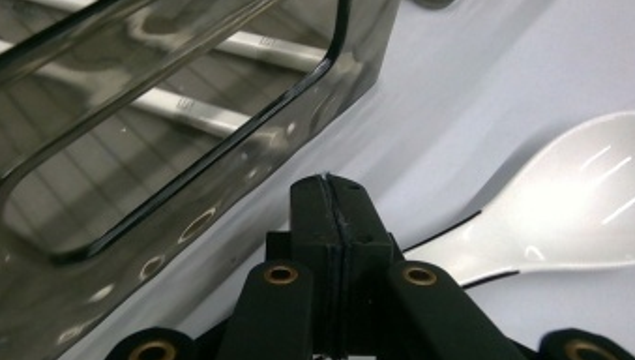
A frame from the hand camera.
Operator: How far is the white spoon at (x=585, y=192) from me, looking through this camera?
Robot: 135 mm
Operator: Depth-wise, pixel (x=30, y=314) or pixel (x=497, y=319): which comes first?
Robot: pixel (x=30, y=314)
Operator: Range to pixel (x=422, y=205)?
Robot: 131 mm
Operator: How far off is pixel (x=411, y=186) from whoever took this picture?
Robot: 134 mm
